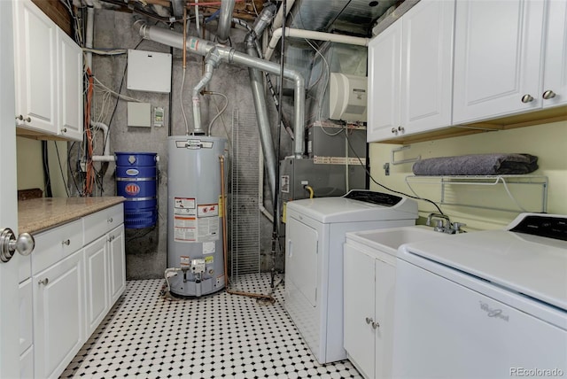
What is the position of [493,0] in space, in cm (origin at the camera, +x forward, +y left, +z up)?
(113, -87, 78)

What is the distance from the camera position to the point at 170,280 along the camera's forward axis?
2609 millimetres

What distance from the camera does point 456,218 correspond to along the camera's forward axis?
1.69 metres

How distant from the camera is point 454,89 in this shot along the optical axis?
1323mm

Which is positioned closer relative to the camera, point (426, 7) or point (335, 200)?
point (426, 7)

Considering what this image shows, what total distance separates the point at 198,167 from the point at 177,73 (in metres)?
1.20

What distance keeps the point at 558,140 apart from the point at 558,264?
726 mm

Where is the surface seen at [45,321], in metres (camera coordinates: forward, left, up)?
(1.34, 1.17, -0.65)

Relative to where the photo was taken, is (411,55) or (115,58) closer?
(411,55)

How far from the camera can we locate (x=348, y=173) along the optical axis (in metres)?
2.66

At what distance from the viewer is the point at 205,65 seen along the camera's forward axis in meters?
2.73

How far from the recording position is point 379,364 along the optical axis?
1.39 m

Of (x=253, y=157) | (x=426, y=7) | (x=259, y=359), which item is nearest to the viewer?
(x=426, y=7)

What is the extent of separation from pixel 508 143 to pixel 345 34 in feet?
6.07

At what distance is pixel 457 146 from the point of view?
1.69 metres

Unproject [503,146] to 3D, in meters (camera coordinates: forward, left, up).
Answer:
(1.43, -1.16, 0.23)

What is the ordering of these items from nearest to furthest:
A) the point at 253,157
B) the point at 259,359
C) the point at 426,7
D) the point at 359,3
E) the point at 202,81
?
1. the point at 426,7
2. the point at 259,359
3. the point at 359,3
4. the point at 202,81
5. the point at 253,157

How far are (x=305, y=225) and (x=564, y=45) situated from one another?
1.47 meters

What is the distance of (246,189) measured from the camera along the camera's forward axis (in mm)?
3174

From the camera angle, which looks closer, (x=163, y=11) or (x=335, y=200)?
(x=335, y=200)

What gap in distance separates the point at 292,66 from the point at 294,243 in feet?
6.54

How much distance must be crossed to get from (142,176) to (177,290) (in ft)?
3.70

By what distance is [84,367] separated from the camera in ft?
5.44
